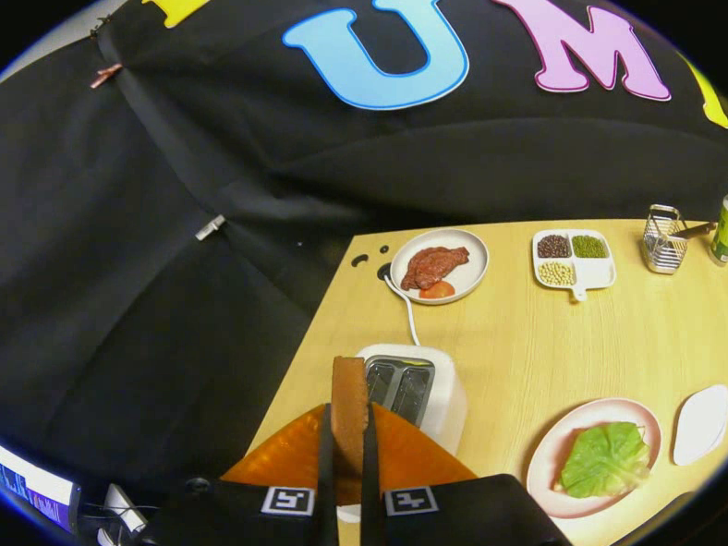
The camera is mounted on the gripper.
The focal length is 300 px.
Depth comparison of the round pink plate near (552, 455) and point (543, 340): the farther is point (543, 340).
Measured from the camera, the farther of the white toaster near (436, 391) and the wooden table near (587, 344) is the wooden table.
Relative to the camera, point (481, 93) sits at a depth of 438 mm.
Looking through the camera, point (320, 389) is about 522 mm away.
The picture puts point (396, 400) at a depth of 276 mm.
